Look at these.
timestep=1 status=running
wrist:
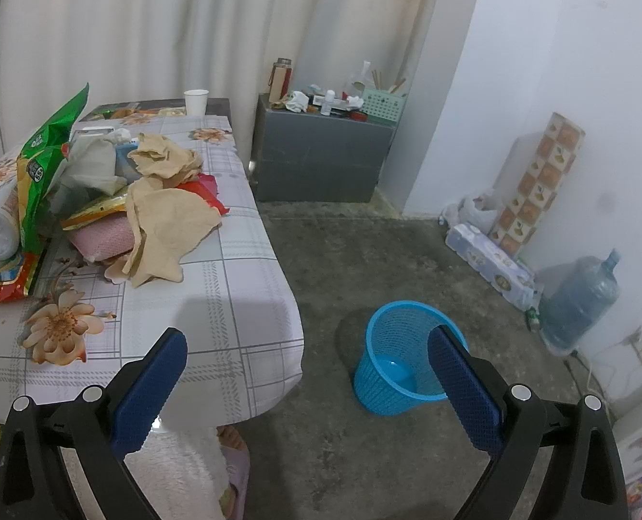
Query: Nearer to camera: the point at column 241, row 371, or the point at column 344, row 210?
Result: point at column 241, row 371
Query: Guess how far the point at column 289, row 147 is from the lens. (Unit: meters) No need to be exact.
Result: 1.1
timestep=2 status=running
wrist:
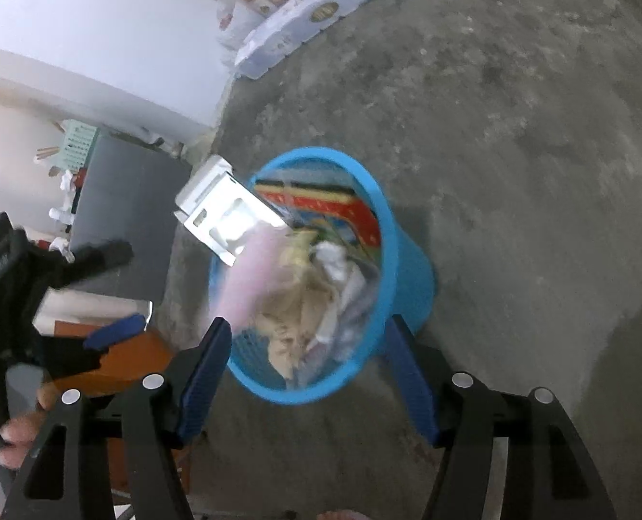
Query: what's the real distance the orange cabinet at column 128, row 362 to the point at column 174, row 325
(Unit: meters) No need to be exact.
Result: 0.2
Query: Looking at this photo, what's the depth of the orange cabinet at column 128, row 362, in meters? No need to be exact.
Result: 0.7
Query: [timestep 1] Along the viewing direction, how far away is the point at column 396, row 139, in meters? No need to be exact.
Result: 1.3
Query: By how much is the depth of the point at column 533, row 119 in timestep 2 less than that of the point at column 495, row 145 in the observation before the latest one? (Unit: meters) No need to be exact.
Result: 0.9
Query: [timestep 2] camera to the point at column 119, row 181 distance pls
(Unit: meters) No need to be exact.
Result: 0.8
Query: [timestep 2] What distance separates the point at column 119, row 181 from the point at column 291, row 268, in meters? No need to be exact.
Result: 0.9
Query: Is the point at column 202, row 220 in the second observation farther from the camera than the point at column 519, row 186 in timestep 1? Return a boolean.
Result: False
